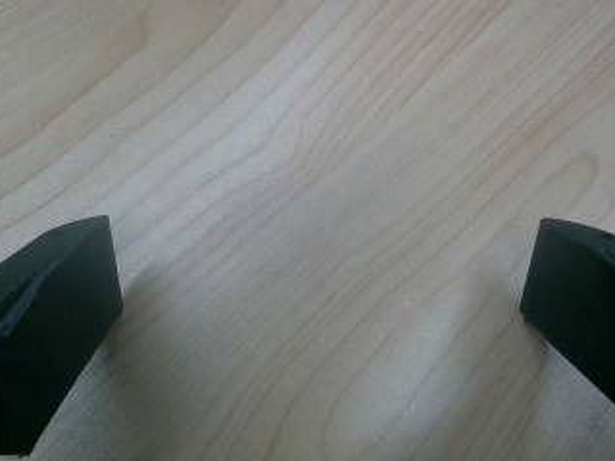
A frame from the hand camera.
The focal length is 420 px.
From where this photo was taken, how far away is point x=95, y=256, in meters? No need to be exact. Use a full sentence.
From the lens, point x=95, y=256 is about 0.08 meters away.
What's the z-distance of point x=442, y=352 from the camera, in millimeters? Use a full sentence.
Looking through the camera, point x=442, y=352 is about 115 millimeters away.
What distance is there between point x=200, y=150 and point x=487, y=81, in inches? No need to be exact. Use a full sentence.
The straight-line distance between point x=200, y=150 and point x=487, y=81 is 4 inches.
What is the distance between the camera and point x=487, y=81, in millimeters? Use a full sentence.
Along the camera's viewing axis, point x=487, y=81 is 149 millimeters out.
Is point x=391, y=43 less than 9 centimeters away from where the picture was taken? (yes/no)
no
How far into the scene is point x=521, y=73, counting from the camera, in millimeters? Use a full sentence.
From the viewpoint of this photo, point x=521, y=73 is 151 millimeters away.
